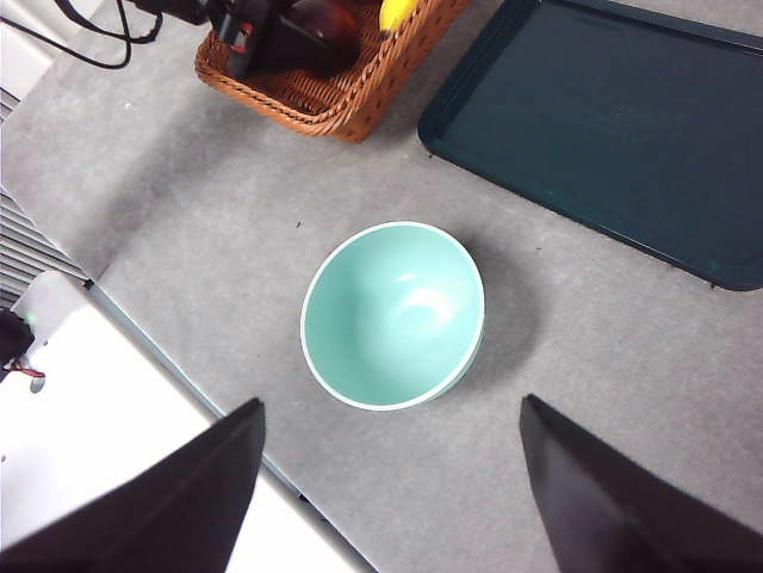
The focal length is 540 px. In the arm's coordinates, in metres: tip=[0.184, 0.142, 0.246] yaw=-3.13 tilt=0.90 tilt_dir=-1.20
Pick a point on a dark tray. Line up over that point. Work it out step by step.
Dark tray: pixel (610, 112)
Going straight down, the gripper lands at: (544, 495)
Gap right in the image ~ 0.075 m
Gap up in the image ~ 0.242 m
Image right, in the arm's axes = (cos(yaw), sin(yaw)) = (cos(-3.13), sin(-3.13)) = (-1.000, -0.012)
Image up, in the arm's axes = (-sin(yaw), cos(yaw)) = (0.012, -1.000)
Move = gap right * image right + gap up * image up = 0.075 * (-1.000, -0.012) + 0.242 * (0.012, -1.000) = (-0.072, -0.243) m
New position = tip + move = (0.184, 0.142) + (-0.072, -0.243) = (0.112, -0.101) m
Length of the move = sqrt((-0.072)**2 + (-0.243)**2) = 0.253 m
Lined up to begin with (within 0.02 m)? 0.253 >= 0.02, so no
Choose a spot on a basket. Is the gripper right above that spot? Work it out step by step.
Basket: pixel (342, 106)
Going straight down, the gripper lands at: (544, 495)
Gap right in the image ~ -0.101 m
Gap up in the image ~ 0.258 m
Image right, in the arm's axes = (cos(yaw), sin(yaw)) = (cos(-3.13), sin(-3.13)) = (-1.000, -0.012)
Image up, in the arm's axes = (-sin(yaw), cos(yaw)) = (0.012, -1.000)
Move = gap right * image right + gap up * image up = -0.101 * (-1.000, -0.012) + 0.258 * (0.012, -1.000) = (0.104, -0.257) m
New position = tip + move = (0.184, 0.142) + (0.104, -0.257) = (0.288, -0.115) m
Length of the move = sqrt(0.104**2 + (-0.257)**2) = 0.277 m
Lined up (within 0.02 m)? 0.277 >= 0.02, so no
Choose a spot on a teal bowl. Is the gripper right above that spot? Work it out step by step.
Teal bowl: pixel (390, 325)
Going straight down, the gripper lands at: (544, 495)
Gap right in the image ~ -0.091 m
Gap up in the image ~ 0.112 m
Image right, in the arm's axes = (cos(yaw), sin(yaw)) = (cos(-3.13), sin(-3.13)) = (-1.000, -0.012)
Image up, in the arm's axes = (-sin(yaw), cos(yaw)) = (0.012, -1.000)
Move = gap right * image right + gap up * image up = -0.091 * (-1.000, -0.012) + 0.112 * (0.012, -1.000) = (0.092, -0.111) m
New position = tip + move = (0.184, 0.142) + (0.092, -0.111) = (0.276, 0.031) m
Length of the move = sqrt(0.092**2 + (-0.111)**2) = 0.144 m
Lined up (within 0.02 m)? 0.144 >= 0.02, so no
